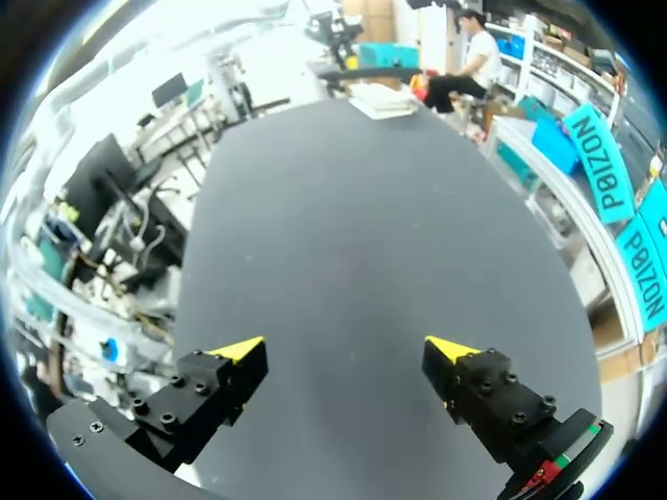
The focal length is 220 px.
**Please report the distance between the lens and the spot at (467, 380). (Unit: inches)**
2.4 in

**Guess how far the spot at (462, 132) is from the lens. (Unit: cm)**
170.6 cm

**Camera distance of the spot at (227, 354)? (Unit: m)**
0.083 m

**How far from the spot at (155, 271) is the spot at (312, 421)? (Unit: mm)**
1096 mm

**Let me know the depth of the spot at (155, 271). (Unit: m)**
0.811 m

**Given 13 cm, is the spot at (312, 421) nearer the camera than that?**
no

